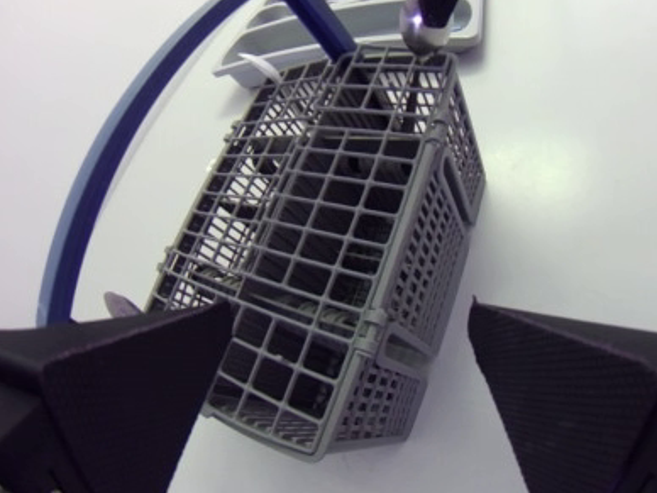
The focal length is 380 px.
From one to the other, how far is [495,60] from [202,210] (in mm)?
311

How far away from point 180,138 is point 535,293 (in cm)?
53.6

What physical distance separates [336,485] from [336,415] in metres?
0.14

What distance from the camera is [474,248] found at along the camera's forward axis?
0.26m

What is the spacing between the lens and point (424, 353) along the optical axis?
0.717ft

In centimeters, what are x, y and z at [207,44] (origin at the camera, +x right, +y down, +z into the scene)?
(-26.5, -42.3, 70.9)

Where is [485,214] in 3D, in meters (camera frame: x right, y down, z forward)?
(0.117, -0.023, 0.269)

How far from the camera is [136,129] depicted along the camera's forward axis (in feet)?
0.39

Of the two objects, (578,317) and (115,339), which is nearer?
(115,339)

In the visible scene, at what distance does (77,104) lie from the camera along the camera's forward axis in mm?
523

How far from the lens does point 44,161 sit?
1.631 feet

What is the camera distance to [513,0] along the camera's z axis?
1.150 ft

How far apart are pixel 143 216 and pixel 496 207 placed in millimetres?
462

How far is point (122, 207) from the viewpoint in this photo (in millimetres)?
557

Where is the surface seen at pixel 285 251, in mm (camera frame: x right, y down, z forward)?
(-24, 3, 210)

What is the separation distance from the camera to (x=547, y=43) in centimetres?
30.3

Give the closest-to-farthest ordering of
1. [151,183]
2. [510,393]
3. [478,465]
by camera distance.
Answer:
[510,393] < [478,465] < [151,183]

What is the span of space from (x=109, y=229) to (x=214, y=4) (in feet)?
1.71

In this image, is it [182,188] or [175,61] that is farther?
[182,188]

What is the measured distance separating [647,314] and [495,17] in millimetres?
353

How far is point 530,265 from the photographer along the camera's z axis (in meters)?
0.24

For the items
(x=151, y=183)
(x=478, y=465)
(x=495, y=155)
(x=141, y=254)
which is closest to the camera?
(x=478, y=465)

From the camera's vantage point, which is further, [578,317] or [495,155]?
[495,155]
